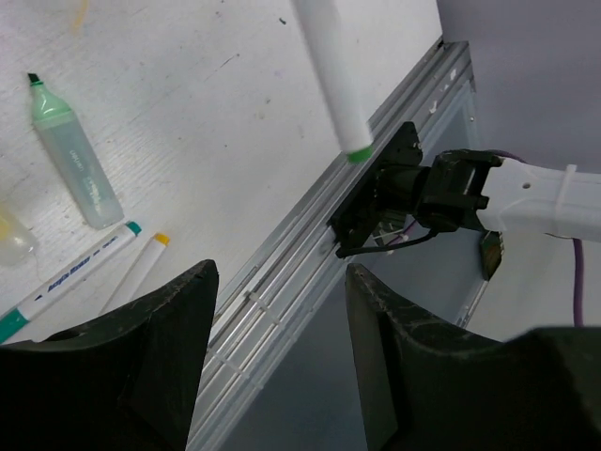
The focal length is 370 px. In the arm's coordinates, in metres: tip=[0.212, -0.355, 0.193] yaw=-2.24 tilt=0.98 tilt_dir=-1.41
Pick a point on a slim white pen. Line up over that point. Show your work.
Slim white pen: pixel (317, 16)
Going straight down, the gripper lands at: (122, 215)
Gap right in the picture ≈ 0.004 m
Gap up in the picture ≈ 0.091 m
Picture right, in the arm's axes = (cos(yaw), sin(yaw)) = (cos(-2.24), sin(-2.24)) = (-0.620, -0.784)
Picture up, in the arm's axes = (-sin(yaw), cos(yaw)) = (0.784, -0.620)
Move = gap right · picture right + gap up · picture up = 0.004 · (-0.620, -0.784) + 0.091 · (0.784, -0.620) = (0.069, -0.060) m
Goal = tip + move = (0.212, -0.355) + (0.069, -0.060) = (0.281, -0.415) m
Length of the move = √(0.069² + (-0.060)²) = 0.091 m
Lined up before the move (within 0.02 m)? 0.091 ≥ 0.02, so no
